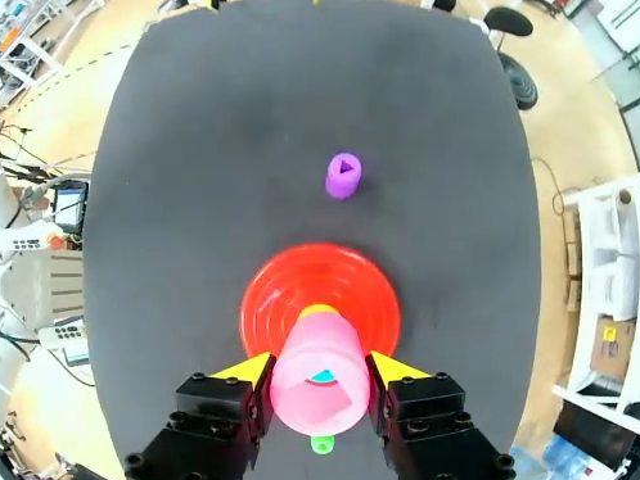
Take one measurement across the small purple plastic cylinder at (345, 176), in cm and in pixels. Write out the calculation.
Actual span ≈ 3.2 cm
Edges: (327, 170), (358, 181)
Apparent span = √((358 - 327)² + (181 - 170)²) = 33 px
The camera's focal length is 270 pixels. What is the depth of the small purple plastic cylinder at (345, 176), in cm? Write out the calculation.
Depth = focal length · actual span / apparent span = 270 · 3.2 / 33 = 26.2 cm
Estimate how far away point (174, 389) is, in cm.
28.1
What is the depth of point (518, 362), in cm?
29.3
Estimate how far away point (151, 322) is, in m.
0.285
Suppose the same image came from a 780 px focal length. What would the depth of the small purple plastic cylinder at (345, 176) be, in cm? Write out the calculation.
Depth = focal length · actual span / apparent span = 780 · 3.2 / 33 = 75.6 cm
